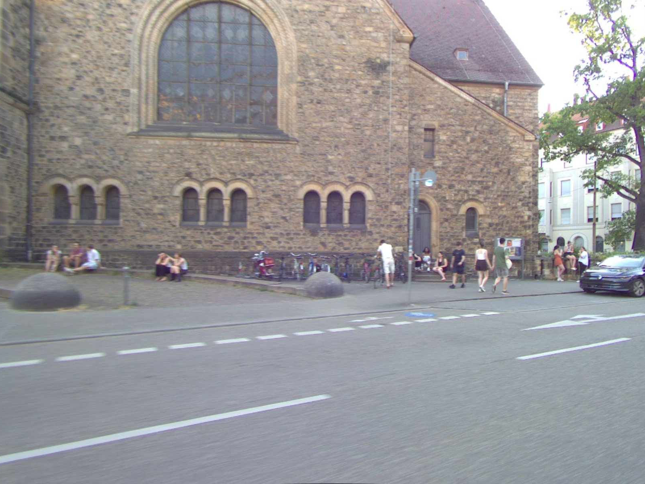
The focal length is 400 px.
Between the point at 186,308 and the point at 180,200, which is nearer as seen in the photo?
the point at 186,308

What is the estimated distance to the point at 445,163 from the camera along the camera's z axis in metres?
19.1

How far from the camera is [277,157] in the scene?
17.5 meters

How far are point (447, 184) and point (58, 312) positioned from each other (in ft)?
53.4

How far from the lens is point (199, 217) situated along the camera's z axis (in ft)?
57.1

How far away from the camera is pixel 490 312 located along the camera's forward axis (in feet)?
30.0

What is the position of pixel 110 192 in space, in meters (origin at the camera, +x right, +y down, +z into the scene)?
(-9.14, -2.06, 17.42)

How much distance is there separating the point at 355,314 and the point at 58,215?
14795 millimetres

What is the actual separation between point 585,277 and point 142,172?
58.8 ft

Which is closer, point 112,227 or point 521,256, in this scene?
point 112,227

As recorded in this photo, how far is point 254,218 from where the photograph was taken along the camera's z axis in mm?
17439

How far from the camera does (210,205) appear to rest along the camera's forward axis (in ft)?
58.1

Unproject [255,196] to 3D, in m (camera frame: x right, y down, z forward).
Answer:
(-2.92, -1.91, 17.48)

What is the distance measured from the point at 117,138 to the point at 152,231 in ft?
13.3

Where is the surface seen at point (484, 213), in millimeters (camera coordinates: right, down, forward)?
(7939, -1363, 19216)

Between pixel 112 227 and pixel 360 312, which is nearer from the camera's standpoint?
pixel 360 312

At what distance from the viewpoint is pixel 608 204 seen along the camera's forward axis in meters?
46.8

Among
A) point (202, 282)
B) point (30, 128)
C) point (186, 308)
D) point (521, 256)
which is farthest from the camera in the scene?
point (521, 256)

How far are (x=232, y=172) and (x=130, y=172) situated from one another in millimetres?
4243

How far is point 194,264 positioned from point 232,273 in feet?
5.97

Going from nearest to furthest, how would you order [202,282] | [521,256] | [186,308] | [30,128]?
[186,308] < [202,282] < [30,128] < [521,256]

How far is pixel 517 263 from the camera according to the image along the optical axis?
19247mm

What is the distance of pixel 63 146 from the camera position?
55.5 feet
